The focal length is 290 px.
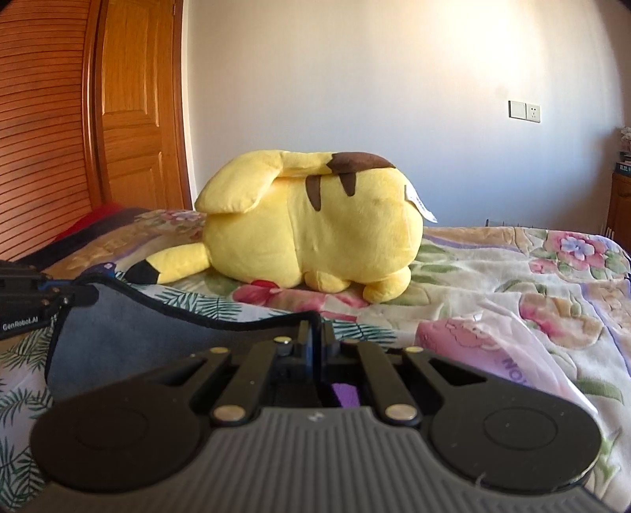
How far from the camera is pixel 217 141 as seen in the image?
160.7 centimetres

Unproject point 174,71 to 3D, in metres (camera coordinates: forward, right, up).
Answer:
(1.396, -0.889, 1.171)

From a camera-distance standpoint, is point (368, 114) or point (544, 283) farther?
point (368, 114)

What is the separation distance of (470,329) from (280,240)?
0.308 m

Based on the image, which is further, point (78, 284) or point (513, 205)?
point (513, 205)

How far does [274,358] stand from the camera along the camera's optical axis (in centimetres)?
8.3

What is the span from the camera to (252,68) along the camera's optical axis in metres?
1.348

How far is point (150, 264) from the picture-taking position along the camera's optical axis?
1.482 feet

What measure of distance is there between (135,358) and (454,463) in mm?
193

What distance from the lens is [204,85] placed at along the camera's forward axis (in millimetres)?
1479

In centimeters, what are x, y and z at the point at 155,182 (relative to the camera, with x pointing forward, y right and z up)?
(148.1, -94.1, 44.6)

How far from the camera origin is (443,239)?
606 mm

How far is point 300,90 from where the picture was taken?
52.23 inches

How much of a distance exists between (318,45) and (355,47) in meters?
0.198

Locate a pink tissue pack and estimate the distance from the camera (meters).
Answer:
[493, 355], 0.190 meters

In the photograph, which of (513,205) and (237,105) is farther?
(237,105)

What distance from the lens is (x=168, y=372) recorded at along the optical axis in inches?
2.73

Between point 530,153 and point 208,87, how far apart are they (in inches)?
71.55
